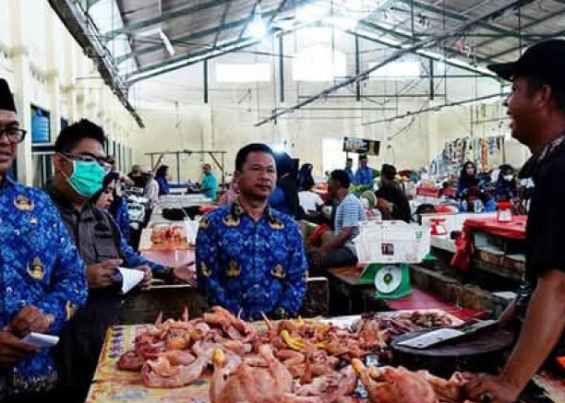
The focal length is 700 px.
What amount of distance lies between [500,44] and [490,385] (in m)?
21.4

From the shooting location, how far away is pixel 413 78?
2699cm

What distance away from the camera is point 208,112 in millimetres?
26229

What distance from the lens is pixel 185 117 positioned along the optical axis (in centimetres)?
2625

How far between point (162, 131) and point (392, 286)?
21.7 m

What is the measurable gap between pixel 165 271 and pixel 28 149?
441 centimetres

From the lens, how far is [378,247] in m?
5.33

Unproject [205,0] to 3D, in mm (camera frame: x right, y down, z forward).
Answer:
(-1706, -4454, 15519)

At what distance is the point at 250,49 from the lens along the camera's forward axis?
26007 mm

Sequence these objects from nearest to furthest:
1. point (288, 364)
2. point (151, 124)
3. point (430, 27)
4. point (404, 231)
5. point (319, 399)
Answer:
1. point (319, 399)
2. point (288, 364)
3. point (404, 231)
4. point (430, 27)
5. point (151, 124)

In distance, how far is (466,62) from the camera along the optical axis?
83.3 ft

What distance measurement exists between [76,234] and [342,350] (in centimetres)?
141

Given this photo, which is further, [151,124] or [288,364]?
[151,124]

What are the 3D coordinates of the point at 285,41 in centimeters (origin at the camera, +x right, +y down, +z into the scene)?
(12, -597, 2626)

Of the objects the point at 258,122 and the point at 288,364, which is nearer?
the point at 288,364

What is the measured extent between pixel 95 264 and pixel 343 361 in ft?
4.25

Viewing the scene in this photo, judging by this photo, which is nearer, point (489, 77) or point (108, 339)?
point (108, 339)

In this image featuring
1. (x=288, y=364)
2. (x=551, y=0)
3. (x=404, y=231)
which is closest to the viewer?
(x=288, y=364)

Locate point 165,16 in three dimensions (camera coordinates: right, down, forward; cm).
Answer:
(-253, -401, 1516)

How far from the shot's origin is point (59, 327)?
2413 mm

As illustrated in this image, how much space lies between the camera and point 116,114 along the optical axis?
20.6 m

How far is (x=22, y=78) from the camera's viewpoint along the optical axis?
761 centimetres

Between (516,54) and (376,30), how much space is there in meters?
4.93
